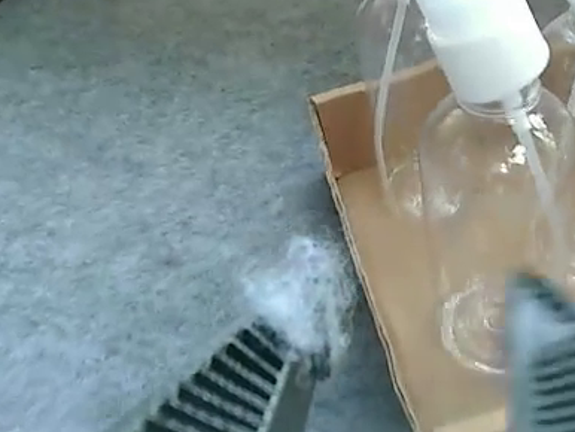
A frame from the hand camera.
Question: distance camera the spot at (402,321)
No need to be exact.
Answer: ~9 inches

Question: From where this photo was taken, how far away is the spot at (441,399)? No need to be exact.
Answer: ~8 inches

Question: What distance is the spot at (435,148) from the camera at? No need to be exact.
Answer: ~6 inches

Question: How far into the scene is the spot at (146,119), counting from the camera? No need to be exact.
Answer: ~14 inches

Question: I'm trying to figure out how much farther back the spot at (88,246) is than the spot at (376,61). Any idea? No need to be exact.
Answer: ~3 inches

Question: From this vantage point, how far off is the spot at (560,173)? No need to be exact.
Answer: ~6 inches

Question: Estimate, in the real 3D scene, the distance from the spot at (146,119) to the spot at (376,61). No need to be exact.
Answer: ~7 inches

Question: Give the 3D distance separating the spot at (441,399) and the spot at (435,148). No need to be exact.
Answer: ~3 inches

